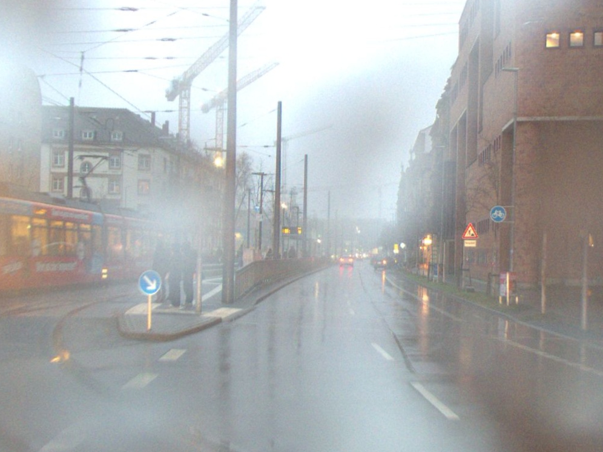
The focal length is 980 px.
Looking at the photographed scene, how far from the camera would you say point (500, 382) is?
123 ft

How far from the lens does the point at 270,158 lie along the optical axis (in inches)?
710

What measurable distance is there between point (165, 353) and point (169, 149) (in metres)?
3.49

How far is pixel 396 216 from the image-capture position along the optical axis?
4939 centimetres

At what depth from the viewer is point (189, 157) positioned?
17.7 metres

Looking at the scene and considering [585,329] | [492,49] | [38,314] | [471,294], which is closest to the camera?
[38,314]

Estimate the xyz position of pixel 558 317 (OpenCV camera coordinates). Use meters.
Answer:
(8.05, 2.72, 30.29)

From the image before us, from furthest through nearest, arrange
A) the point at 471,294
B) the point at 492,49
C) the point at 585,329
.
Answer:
the point at 492,49 → the point at 471,294 → the point at 585,329

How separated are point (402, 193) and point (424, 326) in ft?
21.2

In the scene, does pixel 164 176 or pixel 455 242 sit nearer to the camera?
pixel 164 176

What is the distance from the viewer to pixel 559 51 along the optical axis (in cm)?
5005

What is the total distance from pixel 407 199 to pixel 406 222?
1083 mm

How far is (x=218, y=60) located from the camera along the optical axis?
17663mm

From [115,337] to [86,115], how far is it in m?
3.78

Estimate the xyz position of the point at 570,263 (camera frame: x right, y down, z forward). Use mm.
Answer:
(14753, 1957, 53035)

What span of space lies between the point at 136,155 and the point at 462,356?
3389 cm

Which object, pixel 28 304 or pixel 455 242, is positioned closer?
pixel 28 304

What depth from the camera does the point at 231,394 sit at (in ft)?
57.5

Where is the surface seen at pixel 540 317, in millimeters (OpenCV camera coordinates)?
(7442, 2707, 30145)

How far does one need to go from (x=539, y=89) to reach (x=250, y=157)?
35.4m

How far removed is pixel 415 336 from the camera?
49061 mm

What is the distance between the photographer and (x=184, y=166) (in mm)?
17682

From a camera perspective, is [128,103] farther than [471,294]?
No
